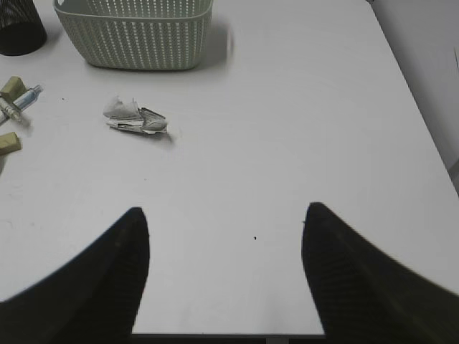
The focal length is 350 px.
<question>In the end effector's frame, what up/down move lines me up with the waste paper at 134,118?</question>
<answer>2.5 inches down</answer>
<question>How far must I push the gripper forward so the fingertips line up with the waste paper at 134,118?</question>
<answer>approximately 12.8 inches</answer>
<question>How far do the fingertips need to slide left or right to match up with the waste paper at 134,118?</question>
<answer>4.3 inches left</answer>
